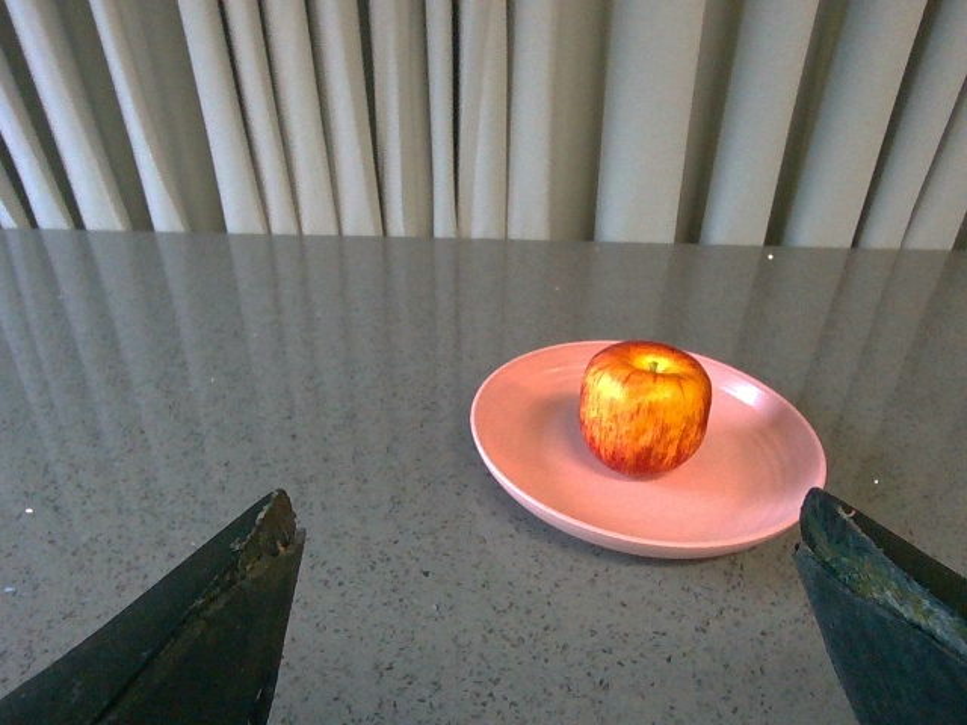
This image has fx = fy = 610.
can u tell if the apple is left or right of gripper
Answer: Right
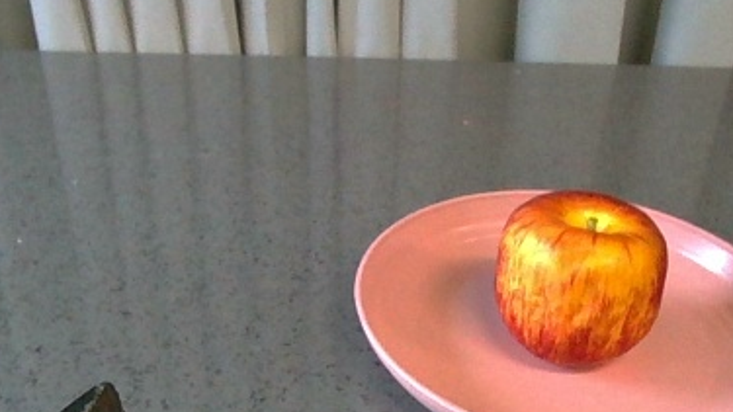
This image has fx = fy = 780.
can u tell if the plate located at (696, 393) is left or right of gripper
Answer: Right
